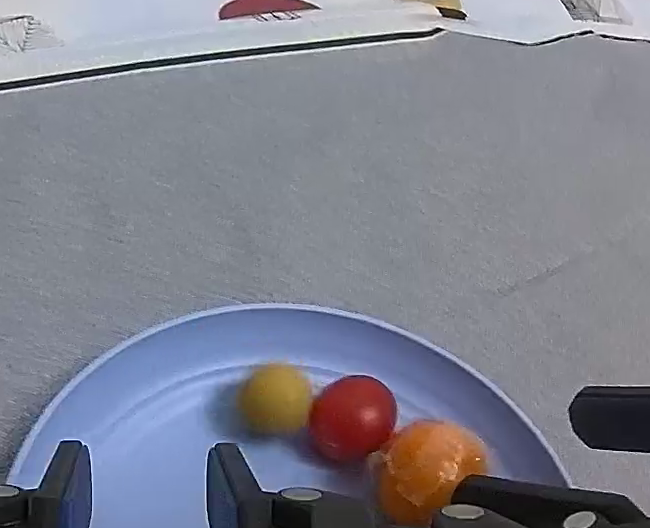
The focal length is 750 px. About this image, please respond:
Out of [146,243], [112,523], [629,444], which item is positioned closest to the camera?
[629,444]

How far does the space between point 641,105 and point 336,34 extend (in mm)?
275

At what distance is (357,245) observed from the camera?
35.3 centimetres

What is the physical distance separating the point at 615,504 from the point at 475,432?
133mm

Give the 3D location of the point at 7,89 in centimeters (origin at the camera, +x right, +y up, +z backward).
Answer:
(-16.6, 9.5, -36.1)

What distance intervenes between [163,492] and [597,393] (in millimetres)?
141

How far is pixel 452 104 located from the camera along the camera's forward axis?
0.472 meters

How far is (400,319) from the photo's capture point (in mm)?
329

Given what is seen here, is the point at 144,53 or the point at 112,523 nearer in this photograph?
the point at 112,523

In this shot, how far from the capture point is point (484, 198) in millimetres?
411

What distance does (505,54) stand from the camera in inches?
21.81

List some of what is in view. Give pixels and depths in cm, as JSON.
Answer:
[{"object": "light blue plate", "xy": [133, 372], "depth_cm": 24.6}, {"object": "grey cloth", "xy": [373, 172], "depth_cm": 39.6}]

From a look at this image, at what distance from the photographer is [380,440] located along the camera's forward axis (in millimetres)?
259

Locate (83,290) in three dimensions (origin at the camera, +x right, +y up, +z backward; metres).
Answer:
(-0.097, -0.011, -0.288)

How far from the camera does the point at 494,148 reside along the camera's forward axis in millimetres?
452

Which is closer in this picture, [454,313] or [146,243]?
[146,243]

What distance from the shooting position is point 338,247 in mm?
349

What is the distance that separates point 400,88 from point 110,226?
0.753 feet
